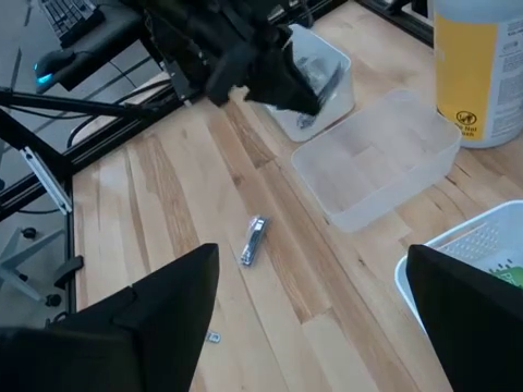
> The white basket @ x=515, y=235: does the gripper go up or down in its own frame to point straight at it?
down
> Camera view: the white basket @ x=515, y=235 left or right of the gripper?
right
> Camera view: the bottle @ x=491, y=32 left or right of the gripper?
right
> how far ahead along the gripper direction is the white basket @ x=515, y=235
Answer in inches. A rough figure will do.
9
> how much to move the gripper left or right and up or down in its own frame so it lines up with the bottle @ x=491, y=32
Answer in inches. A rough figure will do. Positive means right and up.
(7, 3)
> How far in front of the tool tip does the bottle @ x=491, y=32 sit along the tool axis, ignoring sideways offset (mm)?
263
